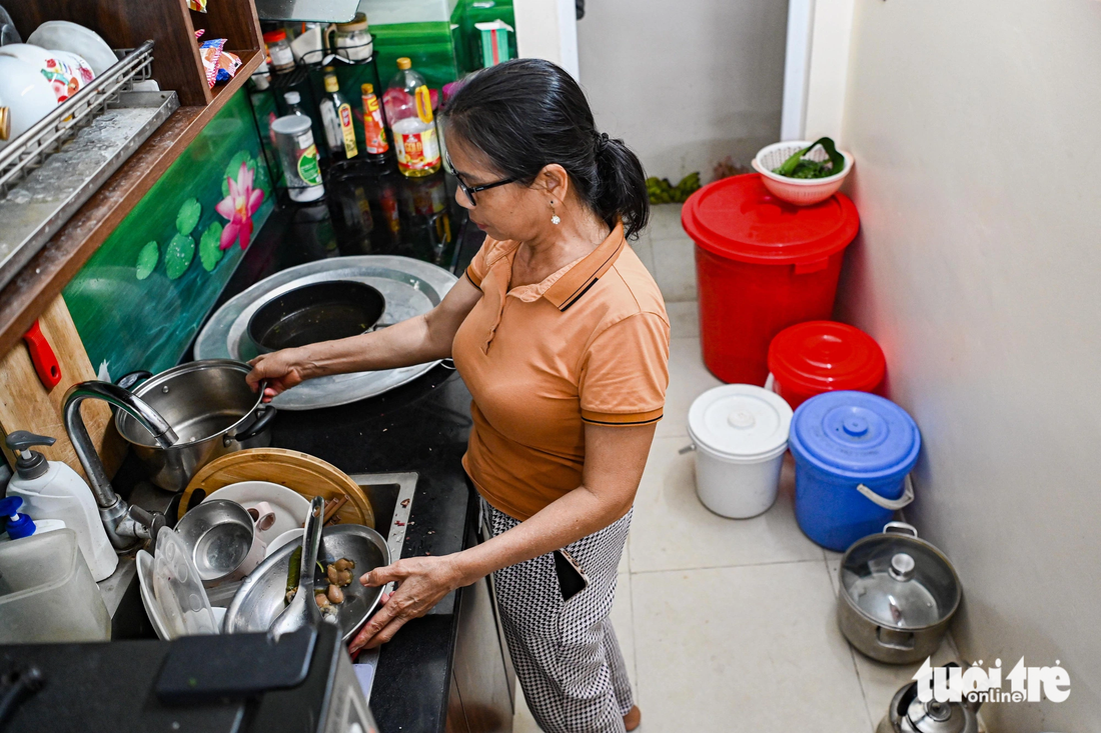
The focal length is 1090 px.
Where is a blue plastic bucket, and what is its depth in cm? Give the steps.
Position in the image: (850, 465)
Endpoints: (834, 549), (865, 392)
Apparent size = √((865 - 834)² + (549 - 392)²) = 160 px
True size ≈ 38.2 cm
Distance from the camera = focal length · true size / apparent size = 1090 · 38.2 / 160 = 260.2 cm
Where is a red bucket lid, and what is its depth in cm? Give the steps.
Position in the image: (767, 223)
Endpoints: (681, 215), (855, 232)
Apparent size = √((855 - 681)² + (232 - 215)²) = 175 px
True size ≈ 47.5 cm
Distance from the camera = focal length · true size / apparent size = 1090 · 47.5 / 175 = 295.9 cm
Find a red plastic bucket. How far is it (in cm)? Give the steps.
Position in the image: (762, 267)
Endpoints: (725, 380), (784, 201)
Apparent size = √((784 - 725)² + (380 - 201)²) = 188 px
True size ≈ 51.7 cm
Distance from the camera = focal length · true size / apparent size = 1090 · 51.7 / 188 = 299.8 cm
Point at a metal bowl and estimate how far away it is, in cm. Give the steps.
Position in the image: (275, 575)
Endpoints: (222, 623), (387, 553)
Apparent size = √((387 - 222)² + (623 - 553)²) = 179 px
True size ≈ 28.3 cm
Distance from the camera = focal length · true size / apparent size = 1090 · 28.3 / 179 = 172.3 cm
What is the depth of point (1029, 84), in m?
2.104
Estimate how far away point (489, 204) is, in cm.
170.6
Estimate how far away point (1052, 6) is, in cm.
203.5
